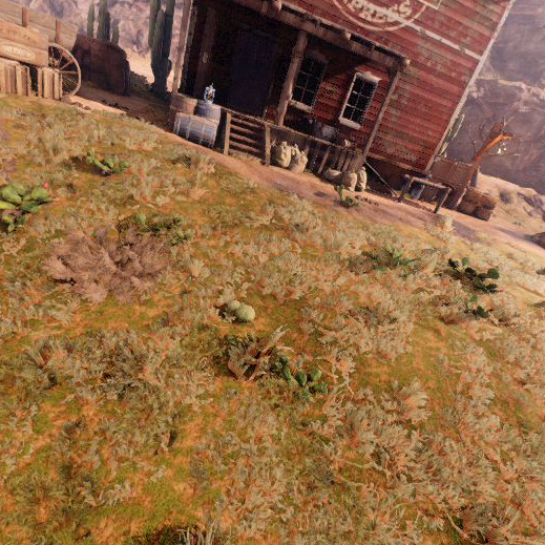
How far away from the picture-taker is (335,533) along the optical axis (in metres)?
2.63

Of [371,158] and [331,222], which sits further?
[371,158]

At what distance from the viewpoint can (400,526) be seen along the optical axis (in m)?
2.84

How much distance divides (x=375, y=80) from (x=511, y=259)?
25.1ft

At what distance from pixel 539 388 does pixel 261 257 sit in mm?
4260

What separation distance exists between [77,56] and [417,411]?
598 inches

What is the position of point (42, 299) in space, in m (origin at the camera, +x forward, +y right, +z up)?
(3.80, -2.66, -0.32)

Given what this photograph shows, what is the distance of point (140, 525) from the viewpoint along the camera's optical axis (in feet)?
7.80

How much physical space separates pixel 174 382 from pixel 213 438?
0.68 metres

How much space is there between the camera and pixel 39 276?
4.00 m

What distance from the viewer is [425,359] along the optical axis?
14.7 ft

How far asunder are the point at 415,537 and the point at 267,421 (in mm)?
1557

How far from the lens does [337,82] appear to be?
39.5 feet

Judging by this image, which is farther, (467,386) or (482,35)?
(482,35)

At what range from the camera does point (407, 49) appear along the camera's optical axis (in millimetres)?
12034

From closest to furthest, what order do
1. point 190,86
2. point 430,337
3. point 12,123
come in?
point 430,337 < point 12,123 < point 190,86

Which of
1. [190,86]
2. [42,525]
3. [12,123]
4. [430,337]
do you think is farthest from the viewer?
[190,86]

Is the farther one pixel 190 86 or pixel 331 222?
pixel 190 86

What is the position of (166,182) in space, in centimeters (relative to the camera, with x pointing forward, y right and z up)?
(614, -193, 162)

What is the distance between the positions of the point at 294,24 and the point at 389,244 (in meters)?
6.72

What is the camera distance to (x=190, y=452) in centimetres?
287

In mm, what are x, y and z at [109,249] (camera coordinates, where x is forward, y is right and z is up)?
(4289, -2093, 286)

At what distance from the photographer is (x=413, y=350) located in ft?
15.0
